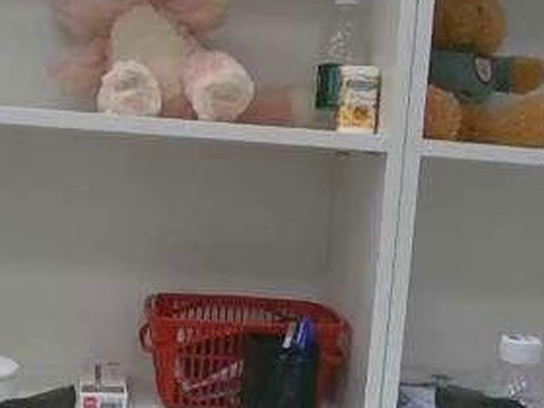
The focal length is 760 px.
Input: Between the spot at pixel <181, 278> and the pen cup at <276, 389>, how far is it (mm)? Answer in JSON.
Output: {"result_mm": 294}
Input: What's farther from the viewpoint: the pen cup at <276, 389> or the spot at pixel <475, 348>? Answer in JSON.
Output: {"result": "spot at pixel <475, 348>"}
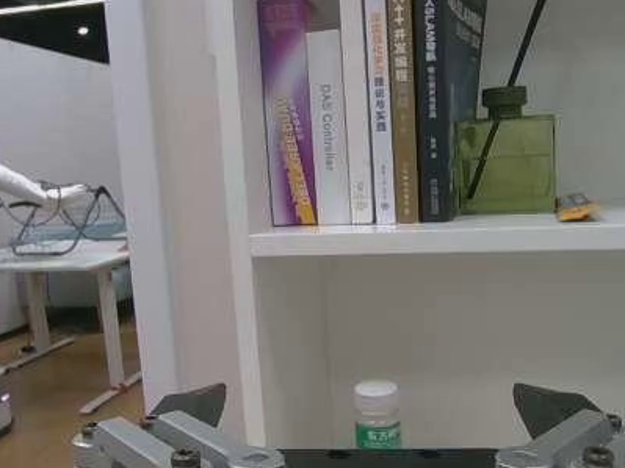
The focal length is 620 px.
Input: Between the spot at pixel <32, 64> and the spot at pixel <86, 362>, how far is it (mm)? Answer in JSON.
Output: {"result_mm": 2367}
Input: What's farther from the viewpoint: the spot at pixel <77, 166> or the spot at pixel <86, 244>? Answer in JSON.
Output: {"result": "spot at pixel <77, 166>"}
